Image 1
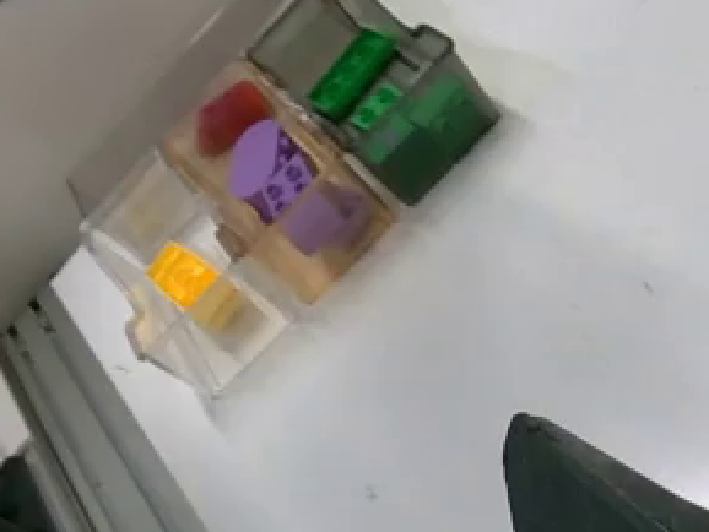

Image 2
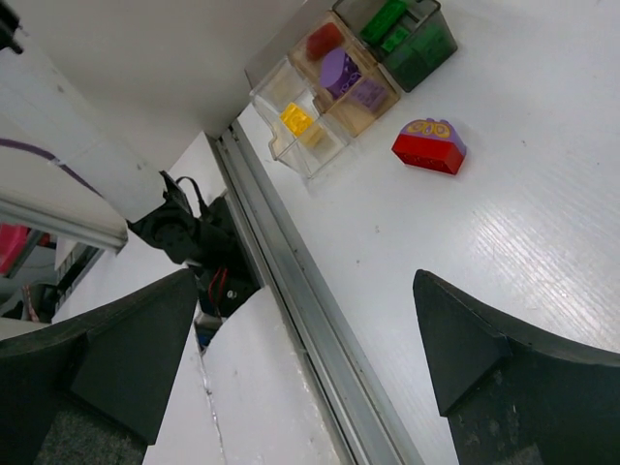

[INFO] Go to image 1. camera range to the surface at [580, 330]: 452 millimeters
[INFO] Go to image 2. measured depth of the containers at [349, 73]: 490 millimeters
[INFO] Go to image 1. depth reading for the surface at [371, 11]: 622 millimeters
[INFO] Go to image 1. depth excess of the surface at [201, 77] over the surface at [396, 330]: 184 millimeters
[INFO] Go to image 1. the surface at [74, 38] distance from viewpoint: 749 millimeters
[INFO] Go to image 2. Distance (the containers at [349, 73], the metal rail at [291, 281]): 277 millimeters
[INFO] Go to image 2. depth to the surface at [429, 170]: 393 millimeters
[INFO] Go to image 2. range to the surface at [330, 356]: 398 millimeters
